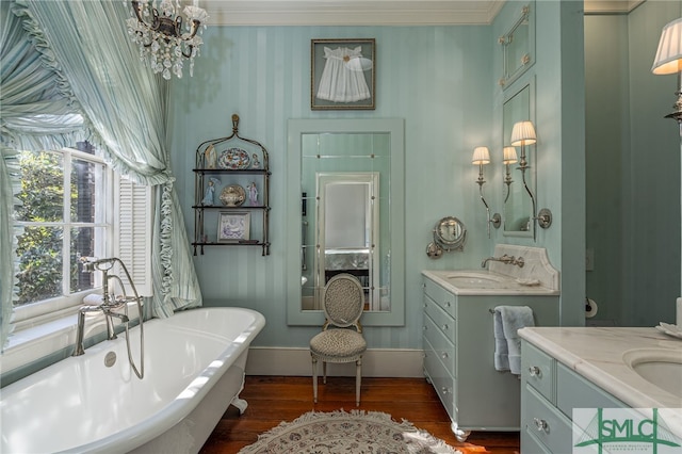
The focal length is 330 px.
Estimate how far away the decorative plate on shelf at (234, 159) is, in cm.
277.1
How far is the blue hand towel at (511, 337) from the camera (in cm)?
178.4
